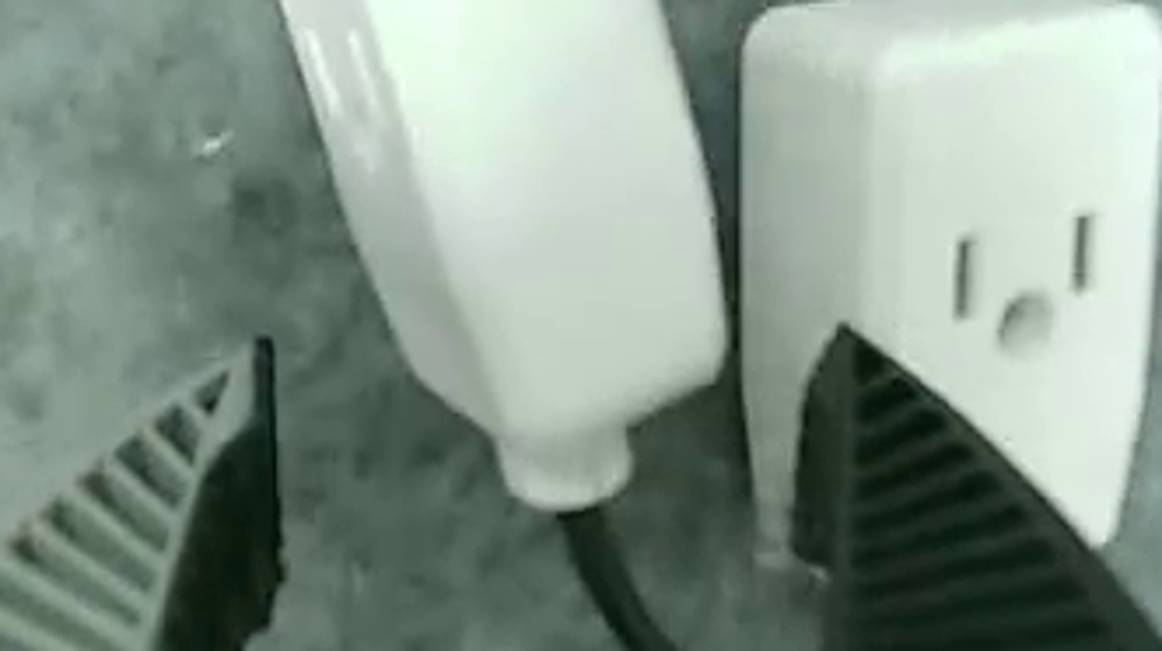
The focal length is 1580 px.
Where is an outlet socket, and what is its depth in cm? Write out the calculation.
Position in the image: (974, 225)
Edge pixels: (743, 274), (1153, 274)
Span in pixels = 1153 - 743 = 410 px
Actual span ≈ 3.4 cm
Depth = focal length · actual span / span in pixels = 1580 · 3.4 / 410 = 13.1 cm
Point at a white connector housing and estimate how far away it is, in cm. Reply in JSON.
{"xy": [481, 89], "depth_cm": 11.4}
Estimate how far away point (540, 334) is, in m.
0.117
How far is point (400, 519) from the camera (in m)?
0.140
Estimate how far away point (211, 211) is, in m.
0.134
